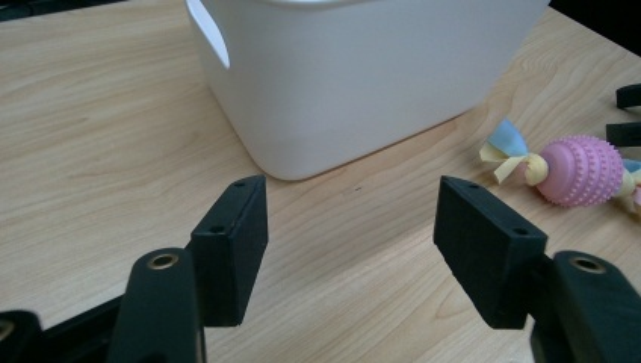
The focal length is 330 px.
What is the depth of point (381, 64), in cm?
18.7
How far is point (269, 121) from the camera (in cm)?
19.7
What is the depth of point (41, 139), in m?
0.257
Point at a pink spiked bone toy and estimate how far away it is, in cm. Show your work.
Pixel: (579, 173)
Edge pixels: (556, 203), (569, 136)
Apparent span = √((569 - 556)² + (203 - 136)²) = 68 px
Actual span ≈ 5.3 cm
Distance from the camera = focal length × actual span / apparent span = 330 × 5.3 / 68 = 25.7 cm
